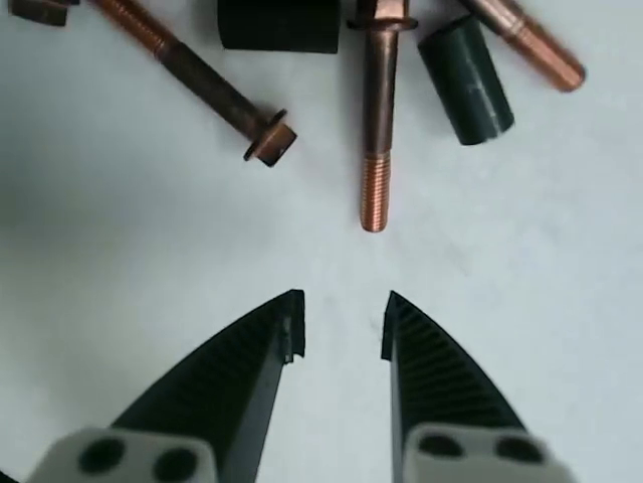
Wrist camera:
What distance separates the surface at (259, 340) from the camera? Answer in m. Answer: 0.111m.
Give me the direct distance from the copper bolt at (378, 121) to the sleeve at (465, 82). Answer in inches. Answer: 1.1in.
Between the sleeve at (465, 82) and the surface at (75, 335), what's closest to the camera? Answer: The sleeve at (465, 82).
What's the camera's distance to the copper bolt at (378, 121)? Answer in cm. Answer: 14.2cm.
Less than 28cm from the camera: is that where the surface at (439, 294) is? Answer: Yes.
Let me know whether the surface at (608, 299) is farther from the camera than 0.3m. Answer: No.
